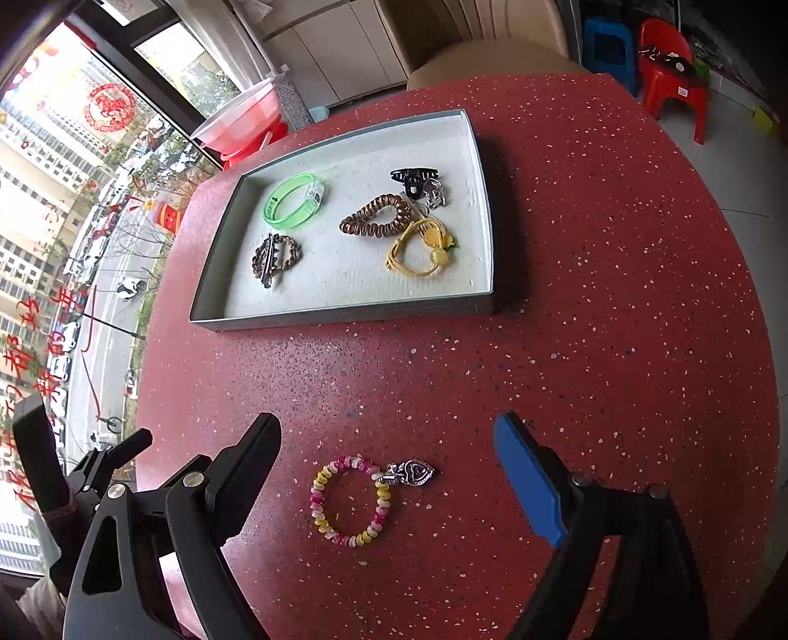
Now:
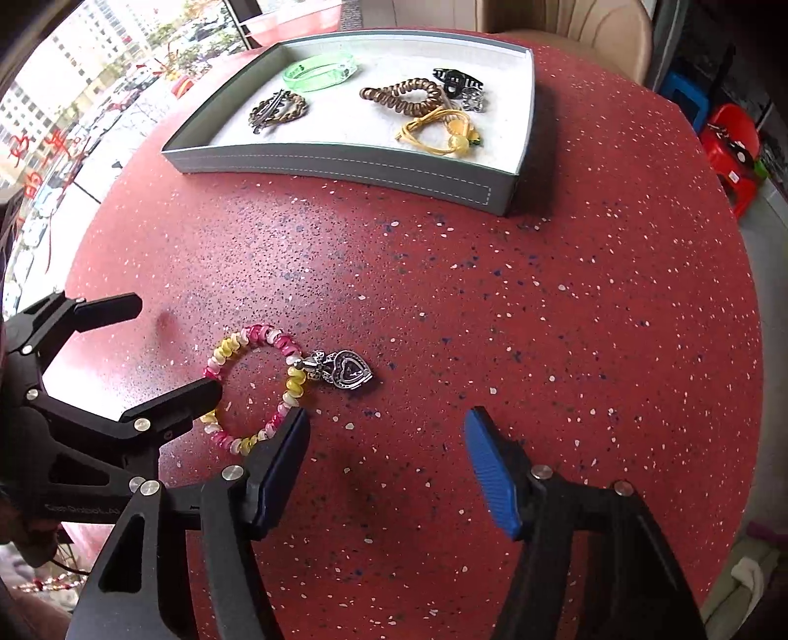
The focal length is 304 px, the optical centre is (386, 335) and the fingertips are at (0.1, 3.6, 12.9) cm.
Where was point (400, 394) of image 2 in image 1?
[456, 476]
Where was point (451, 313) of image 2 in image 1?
[475, 409]
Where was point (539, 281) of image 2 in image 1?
[534, 359]
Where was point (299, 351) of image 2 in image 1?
[378, 468]
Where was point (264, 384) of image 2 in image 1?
[359, 495]
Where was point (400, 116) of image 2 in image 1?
[382, 241]
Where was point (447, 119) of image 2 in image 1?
[421, 229]
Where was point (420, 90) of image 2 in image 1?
[389, 205]
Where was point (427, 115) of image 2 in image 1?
[404, 233]
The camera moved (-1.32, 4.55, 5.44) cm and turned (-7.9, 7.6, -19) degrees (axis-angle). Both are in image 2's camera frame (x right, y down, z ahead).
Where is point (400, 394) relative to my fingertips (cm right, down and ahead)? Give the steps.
Same point in image 1: (456, 476)
Lens distortion: too large to triangulate
Depth: about 14.0 cm
Right of the camera = (x - centre x) * depth / focal length = (400 - 386) * 14.0 / 304 = 0.6 cm
Down from the camera = (y - centre y) * depth / focal length = (394 - 335) * 14.0 / 304 = 2.7 cm
Offset = (right, down, depth) - fingertips = (0.6, 2.7, 14.0) - (0.1, 3.6, 12.9) = (0.5, -0.9, 1.1) cm
Between the fingers? maybe
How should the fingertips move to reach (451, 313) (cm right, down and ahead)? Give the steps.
Same point in image 1: (475, 409)
Lens distortion: too large to triangulate
Depth: about 14.6 cm
Right of the camera = (x - centre x) * depth / focal length = (451 - 386) * 14.6 / 304 = 3.1 cm
Down from the camera = (y - centre y) * depth / focal length = (313 - 335) * 14.6 / 304 = -1.1 cm
Offset = (right, down, depth) - fingertips = (3.1, -1.1, 14.6) - (0.1, 3.6, 12.9) = (3.0, -4.7, 1.7) cm
Between the fingers? no
